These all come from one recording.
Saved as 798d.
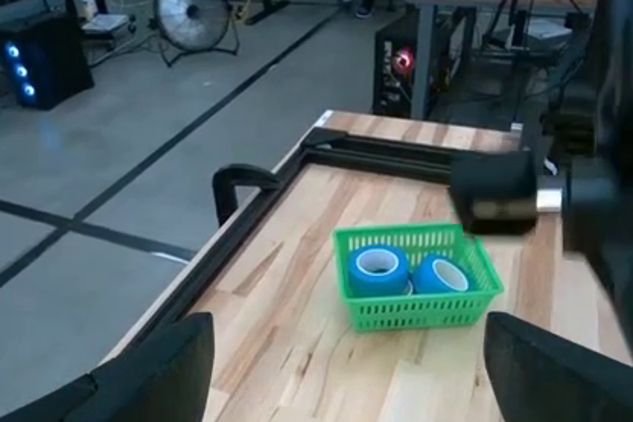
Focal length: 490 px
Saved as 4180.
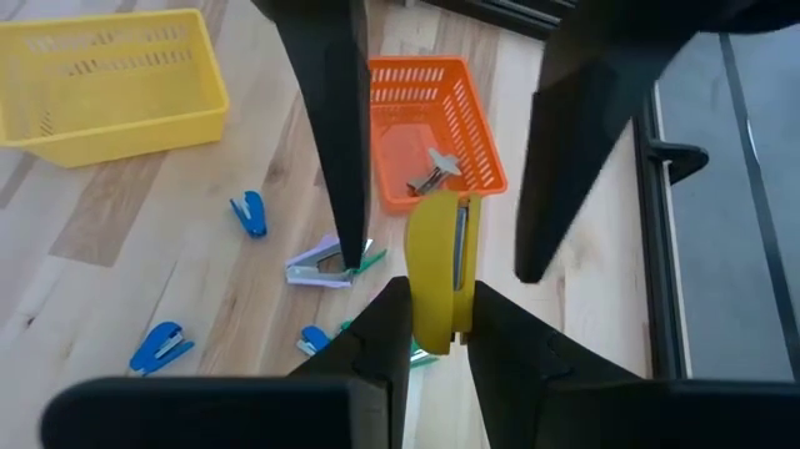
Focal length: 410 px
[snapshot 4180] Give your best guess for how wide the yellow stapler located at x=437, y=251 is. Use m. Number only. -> 0.016
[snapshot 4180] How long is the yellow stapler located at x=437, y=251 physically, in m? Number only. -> 0.039
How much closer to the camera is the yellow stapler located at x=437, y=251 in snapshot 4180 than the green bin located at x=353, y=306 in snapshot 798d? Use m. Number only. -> 0.371
